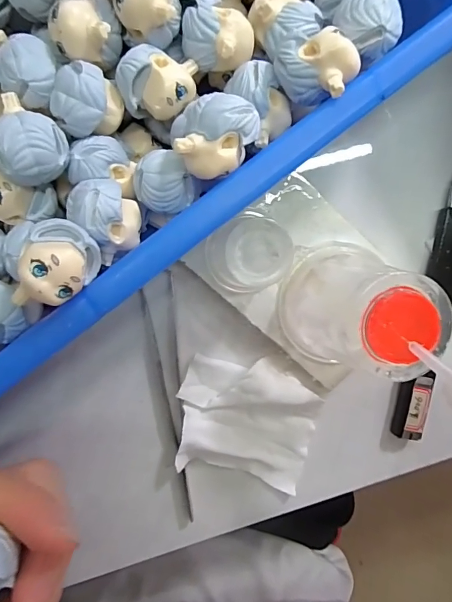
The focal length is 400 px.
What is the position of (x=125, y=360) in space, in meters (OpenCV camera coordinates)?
(-0.051, 0.030, 0.203)

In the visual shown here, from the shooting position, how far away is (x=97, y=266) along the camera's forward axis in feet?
0.455

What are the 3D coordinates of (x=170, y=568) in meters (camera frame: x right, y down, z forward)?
(-0.047, 0.230, 0.343)

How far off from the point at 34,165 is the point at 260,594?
1.276 feet

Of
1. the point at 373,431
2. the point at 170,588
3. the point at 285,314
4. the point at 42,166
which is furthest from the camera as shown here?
the point at 170,588

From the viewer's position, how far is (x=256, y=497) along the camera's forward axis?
220 mm

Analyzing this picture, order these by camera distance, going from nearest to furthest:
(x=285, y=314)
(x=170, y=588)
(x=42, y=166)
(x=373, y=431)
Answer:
(x=42, y=166)
(x=285, y=314)
(x=373, y=431)
(x=170, y=588)

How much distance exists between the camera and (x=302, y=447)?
0.715 ft

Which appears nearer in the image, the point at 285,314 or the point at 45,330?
the point at 45,330

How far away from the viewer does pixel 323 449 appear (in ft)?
0.723

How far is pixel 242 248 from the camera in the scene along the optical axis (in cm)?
15.8

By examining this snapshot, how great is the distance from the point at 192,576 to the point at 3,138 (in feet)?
1.201

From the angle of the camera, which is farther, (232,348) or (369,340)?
(232,348)

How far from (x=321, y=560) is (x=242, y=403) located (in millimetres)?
298

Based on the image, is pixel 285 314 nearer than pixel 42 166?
No

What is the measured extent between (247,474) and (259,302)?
0.096 meters

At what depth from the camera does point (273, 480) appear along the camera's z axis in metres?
0.218

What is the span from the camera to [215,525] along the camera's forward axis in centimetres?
21.9

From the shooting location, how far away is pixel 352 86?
13.6cm

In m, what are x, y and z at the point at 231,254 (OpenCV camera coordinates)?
(0.002, -0.018, 0.157)

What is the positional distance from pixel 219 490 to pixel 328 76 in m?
0.199

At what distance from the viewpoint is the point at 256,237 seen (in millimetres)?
159

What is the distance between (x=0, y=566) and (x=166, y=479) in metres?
0.110
